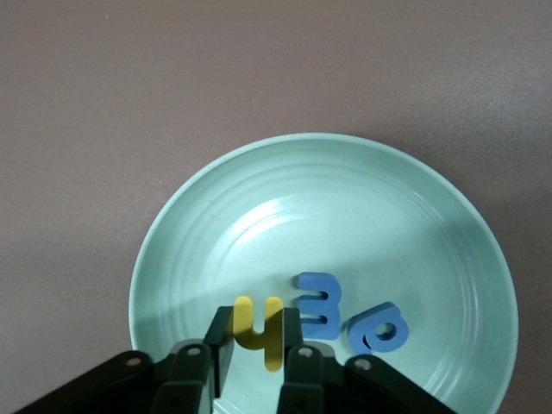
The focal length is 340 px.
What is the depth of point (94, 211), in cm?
21.0
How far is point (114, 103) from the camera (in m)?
0.202
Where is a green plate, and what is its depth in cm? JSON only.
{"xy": [343, 206], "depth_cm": 18.7}
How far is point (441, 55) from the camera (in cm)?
17.9
